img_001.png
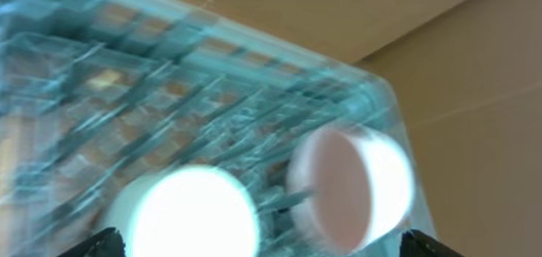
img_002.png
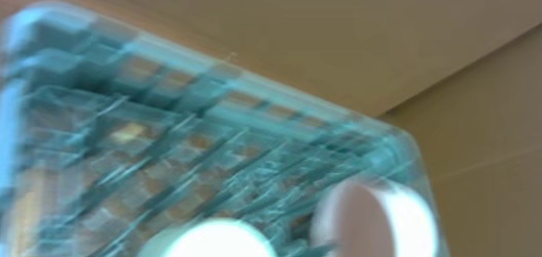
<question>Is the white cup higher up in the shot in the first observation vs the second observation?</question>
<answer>Yes.</answer>
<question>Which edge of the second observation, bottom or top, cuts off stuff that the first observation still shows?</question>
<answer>Bottom.</answer>
